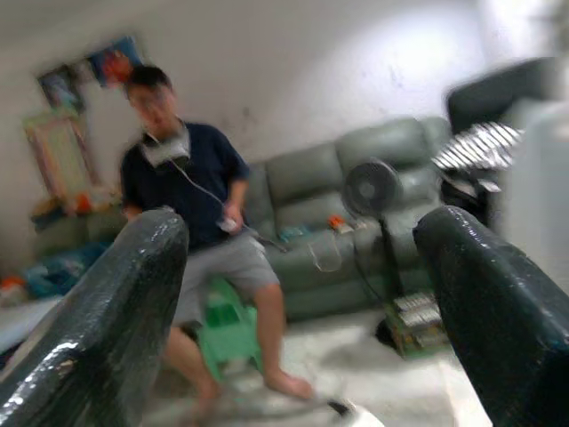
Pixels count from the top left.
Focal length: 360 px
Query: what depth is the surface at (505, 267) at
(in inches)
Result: About 2.8 inches
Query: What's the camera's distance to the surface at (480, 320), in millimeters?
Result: About 71 millimeters
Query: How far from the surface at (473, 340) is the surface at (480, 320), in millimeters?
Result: About 6 millimeters
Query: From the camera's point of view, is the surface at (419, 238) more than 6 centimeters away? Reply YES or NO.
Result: YES
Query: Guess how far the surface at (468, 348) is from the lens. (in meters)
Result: About 0.077 meters
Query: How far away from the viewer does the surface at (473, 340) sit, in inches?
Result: About 2.9 inches
